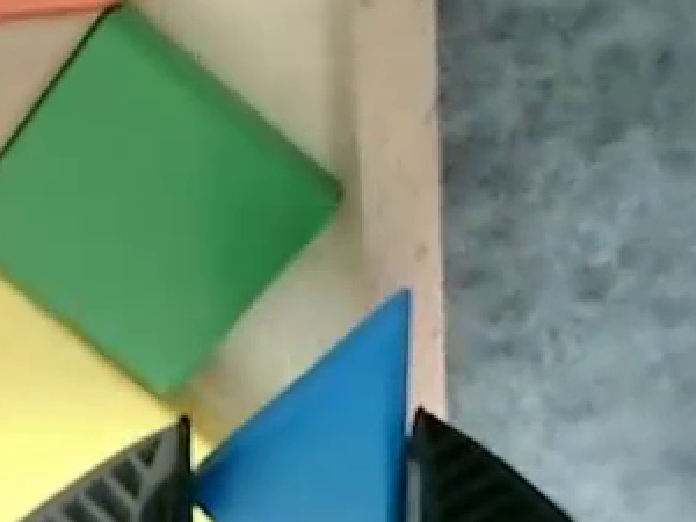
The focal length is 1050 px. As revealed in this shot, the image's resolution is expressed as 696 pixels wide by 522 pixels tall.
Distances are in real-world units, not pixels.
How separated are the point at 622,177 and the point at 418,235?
0.027m

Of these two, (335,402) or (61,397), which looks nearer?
(335,402)

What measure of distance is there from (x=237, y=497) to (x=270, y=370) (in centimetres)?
3.3

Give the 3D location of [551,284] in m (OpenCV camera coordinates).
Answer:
(0.027, 0.003, 0.141)

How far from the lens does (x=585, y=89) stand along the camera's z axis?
130 mm

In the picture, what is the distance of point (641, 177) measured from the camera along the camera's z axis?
13.4cm

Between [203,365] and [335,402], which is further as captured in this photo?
[203,365]

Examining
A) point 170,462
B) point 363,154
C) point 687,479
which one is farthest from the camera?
point 687,479

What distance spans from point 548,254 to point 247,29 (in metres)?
0.049

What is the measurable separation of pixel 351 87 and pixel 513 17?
2.1 centimetres

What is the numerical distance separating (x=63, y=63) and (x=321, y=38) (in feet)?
0.103

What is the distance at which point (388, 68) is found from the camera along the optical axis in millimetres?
126

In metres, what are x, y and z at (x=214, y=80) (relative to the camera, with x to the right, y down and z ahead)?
(-0.017, -0.023, 0.130)

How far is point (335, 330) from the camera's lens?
14.2cm

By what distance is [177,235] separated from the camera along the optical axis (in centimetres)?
13.4

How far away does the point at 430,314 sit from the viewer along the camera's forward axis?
5.43 inches

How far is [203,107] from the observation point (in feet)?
0.416

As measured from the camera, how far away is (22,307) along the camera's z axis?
14.2cm

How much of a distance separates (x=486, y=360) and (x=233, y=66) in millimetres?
54

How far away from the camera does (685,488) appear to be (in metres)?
0.154

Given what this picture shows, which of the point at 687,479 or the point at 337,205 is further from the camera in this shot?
the point at 687,479

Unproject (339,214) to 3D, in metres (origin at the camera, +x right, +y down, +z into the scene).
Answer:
(-0.001, -0.006, 0.135)

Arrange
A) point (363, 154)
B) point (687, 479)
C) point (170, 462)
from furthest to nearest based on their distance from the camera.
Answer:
1. point (687, 479)
2. point (363, 154)
3. point (170, 462)
